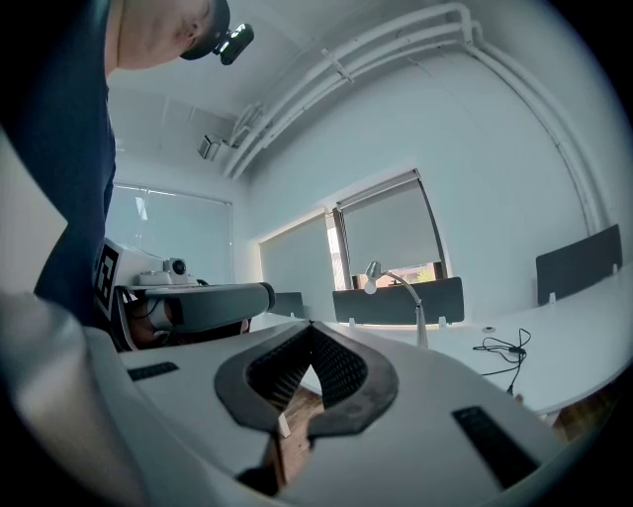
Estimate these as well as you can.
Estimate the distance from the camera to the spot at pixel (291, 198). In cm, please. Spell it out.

One hundred fifty-two centimetres

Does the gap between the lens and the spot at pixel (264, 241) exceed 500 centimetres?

No

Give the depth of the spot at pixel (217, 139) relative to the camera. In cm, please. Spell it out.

One hundred fifty-five centimetres

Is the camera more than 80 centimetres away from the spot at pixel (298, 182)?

Yes

